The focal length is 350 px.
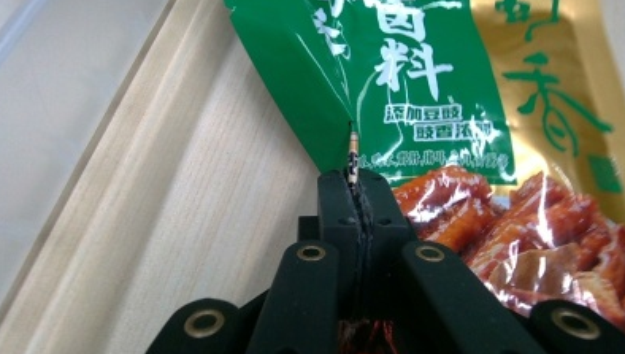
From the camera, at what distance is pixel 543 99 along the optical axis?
12.2cm

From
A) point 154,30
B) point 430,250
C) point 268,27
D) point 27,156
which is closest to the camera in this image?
point 430,250

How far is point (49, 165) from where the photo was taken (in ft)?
0.37

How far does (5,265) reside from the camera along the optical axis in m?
0.10

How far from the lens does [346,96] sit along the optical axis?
0.314ft

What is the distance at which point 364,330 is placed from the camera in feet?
0.28

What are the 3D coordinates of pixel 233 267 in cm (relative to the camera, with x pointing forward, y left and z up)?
(10.8, 2.4, -2.8)

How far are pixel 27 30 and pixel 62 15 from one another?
1.4 centimetres

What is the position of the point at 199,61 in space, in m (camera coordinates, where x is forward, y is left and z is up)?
(0.133, 0.044, 0.045)

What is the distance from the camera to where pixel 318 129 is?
0.10 metres

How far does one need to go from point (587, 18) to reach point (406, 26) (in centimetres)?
8.2

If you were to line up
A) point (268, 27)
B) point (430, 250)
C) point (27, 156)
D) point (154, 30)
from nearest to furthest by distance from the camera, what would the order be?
point (430, 250) → point (268, 27) → point (27, 156) → point (154, 30)

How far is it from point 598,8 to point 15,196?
0.771 feet

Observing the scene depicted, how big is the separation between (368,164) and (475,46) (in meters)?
0.07

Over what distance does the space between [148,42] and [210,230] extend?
79mm

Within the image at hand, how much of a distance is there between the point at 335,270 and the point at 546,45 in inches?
5.18

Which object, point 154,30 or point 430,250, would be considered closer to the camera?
point 430,250

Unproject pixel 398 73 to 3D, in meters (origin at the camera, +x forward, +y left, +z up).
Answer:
(0.121, -0.031, 0.037)

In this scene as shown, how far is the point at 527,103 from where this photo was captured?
4.71 inches

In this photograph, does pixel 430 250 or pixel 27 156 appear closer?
pixel 430 250

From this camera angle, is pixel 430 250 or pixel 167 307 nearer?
pixel 430 250

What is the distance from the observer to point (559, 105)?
0.12m

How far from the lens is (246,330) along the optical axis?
58 millimetres
